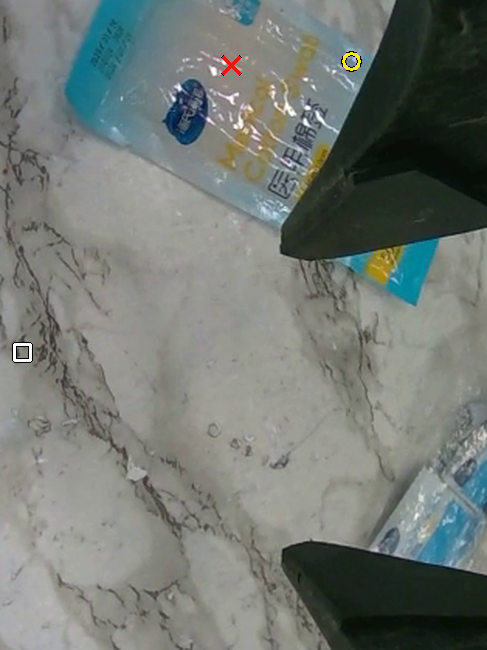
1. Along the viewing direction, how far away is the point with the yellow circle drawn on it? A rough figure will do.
28 cm.
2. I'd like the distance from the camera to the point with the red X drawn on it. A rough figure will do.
26 cm.
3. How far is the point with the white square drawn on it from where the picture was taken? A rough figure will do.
23 cm.
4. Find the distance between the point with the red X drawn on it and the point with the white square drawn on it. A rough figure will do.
14 cm.
